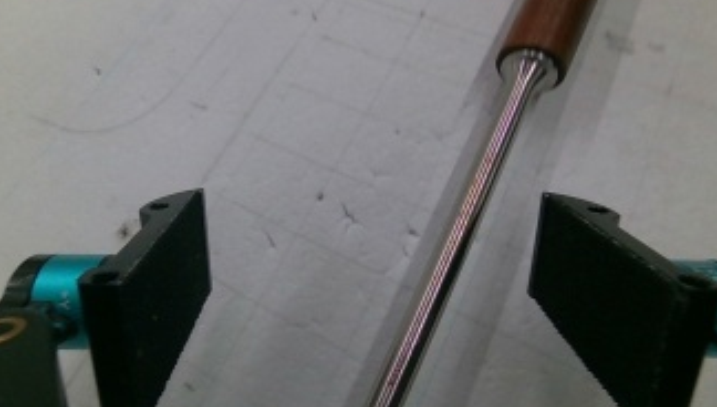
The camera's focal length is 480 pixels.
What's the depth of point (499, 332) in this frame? Somewhere near 11.1 centimeters.
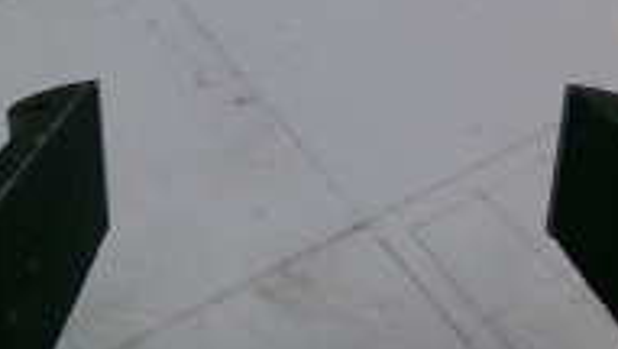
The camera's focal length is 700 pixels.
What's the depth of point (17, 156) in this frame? Somewhere near 7.7 centimeters.
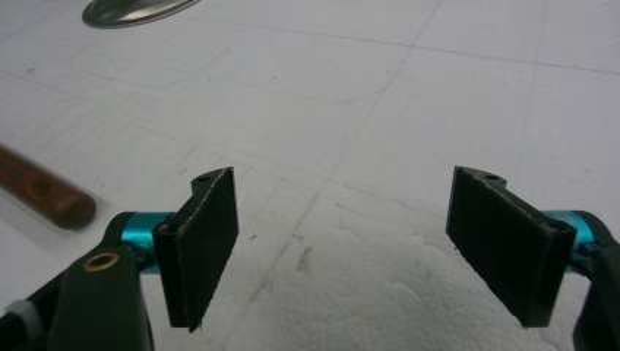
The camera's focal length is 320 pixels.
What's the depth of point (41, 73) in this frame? Somewhere near 26.6 centimeters.
